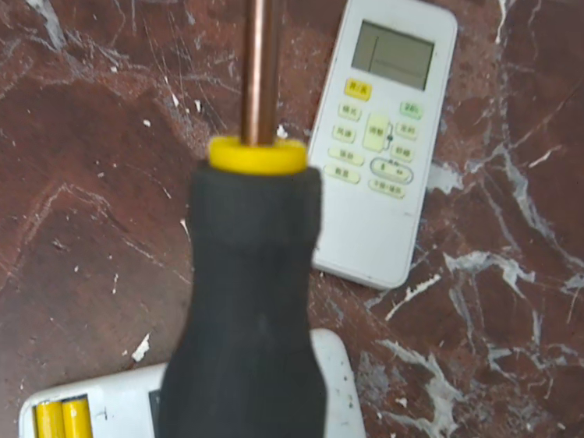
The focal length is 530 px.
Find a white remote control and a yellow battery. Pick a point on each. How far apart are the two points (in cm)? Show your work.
White remote control: pixel (394, 44), depth ≈ 25.1 cm
Yellow battery: pixel (46, 414), depth ≈ 20.6 cm
Offset in the image plane ≈ 21.0 cm
Depth offset = 25.1 − 20.6 = 4.5 cm
Straight-line distance = √(offset in the image plane² + depth offset²) = √(21.0² + 4.5²) = 21.5 cm
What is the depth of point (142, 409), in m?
0.206
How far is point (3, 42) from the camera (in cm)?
25.8
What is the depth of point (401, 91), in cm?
24.5
